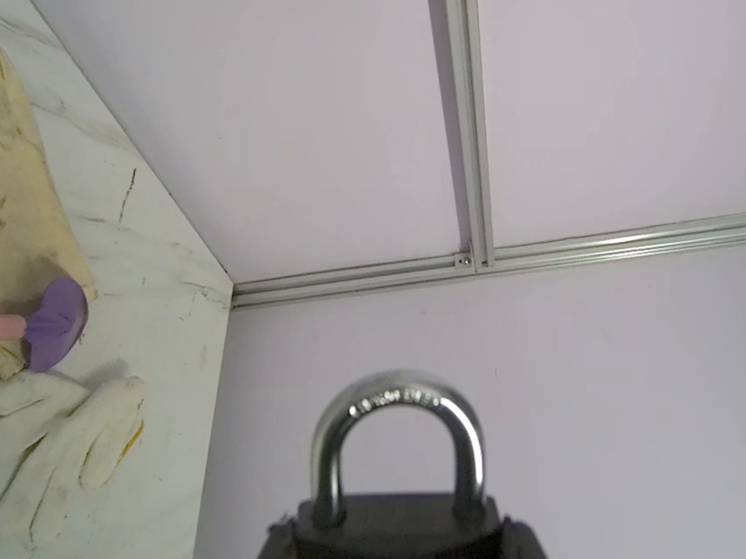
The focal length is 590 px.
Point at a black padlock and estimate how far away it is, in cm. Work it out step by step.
Pixel: (398, 556)
Edge pixels: (296, 537), (500, 537)
Span in pixels = 500 − 296 = 204 px
True span ≈ 3.1 cm
Distance from the camera = focal length × true span / span in pixels = 590 × 3.1 / 204 = 9.0 cm
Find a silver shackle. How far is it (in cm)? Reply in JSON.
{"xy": [398, 386], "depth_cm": 9.2}
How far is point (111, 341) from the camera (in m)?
0.58
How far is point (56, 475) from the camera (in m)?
0.48
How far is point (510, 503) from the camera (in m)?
0.73
